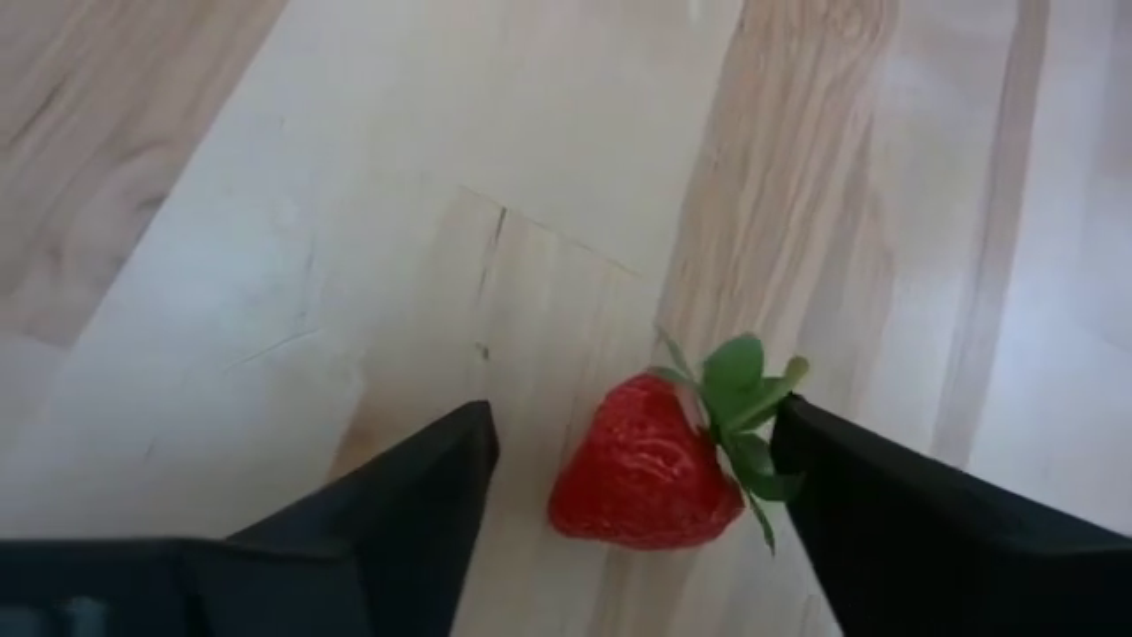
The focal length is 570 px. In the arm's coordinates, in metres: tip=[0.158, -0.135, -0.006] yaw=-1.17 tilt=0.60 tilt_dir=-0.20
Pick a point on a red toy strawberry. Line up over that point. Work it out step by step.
Red toy strawberry: at (646, 469)
Going straight down, the gripper lands at: (624, 423)
Error right in the picture ≈ 0.000 m
Error up in the picture ≈ -0.008 m
Picture right, in the arm's axes = (cos(yaw), sin(yaw)) = (cos(-1.17), sin(-1.17)) = (0.390, -0.921)
Picture up, in the arm's axes = (-sin(yaw), cos(yaw)) = (0.921, 0.390)
Move = error right · picture right + error up · picture up = 0.000 · (0.390, -0.921) + (-0.008) · (0.921, 0.390) = (-0.007, -0.003) m
New position = tip + move = (0.158, -0.135) + (-0.007, -0.003) = (0.151, -0.138) m
Distance to move = √((-0.007)² + (-0.003)²) = 0.008 m
Lined up before the move (within 0.02 m)? 0.008 < 0.02, so yes
